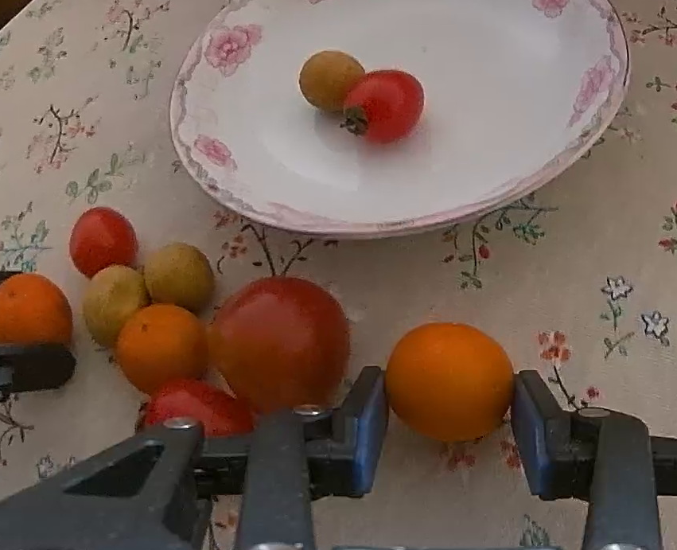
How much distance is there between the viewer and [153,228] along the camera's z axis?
9.47 inches

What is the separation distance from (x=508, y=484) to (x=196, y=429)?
0.10 meters

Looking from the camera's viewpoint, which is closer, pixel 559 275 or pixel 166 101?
pixel 559 275

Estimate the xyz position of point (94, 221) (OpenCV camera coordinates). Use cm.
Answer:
(-9.6, -1.9, 21.8)

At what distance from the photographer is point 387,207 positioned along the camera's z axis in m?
0.21

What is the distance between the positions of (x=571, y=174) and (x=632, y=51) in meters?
0.08

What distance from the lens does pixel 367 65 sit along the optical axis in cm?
25.3

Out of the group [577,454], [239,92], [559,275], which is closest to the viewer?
[577,454]

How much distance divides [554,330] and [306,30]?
0.598ft

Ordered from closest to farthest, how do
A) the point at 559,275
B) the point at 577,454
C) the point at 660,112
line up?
the point at 577,454, the point at 559,275, the point at 660,112

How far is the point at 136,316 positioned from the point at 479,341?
116 mm

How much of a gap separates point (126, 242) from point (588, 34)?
19.9 cm

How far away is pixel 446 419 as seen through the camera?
0.13 metres

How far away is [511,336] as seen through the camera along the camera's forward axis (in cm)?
18.1

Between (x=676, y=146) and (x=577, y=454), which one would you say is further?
(x=676, y=146)

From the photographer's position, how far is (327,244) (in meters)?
0.21

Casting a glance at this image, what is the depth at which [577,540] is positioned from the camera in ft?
0.47

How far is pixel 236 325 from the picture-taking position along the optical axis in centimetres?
16.7

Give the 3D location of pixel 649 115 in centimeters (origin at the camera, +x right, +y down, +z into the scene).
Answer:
(12.4, -6.5, 21.0)

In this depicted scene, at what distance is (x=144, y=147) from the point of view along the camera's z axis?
0.27m

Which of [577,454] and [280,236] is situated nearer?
[577,454]

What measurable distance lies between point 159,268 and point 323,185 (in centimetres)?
6.8

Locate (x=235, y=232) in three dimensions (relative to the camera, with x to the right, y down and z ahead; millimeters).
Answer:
(-40, -16, 229)
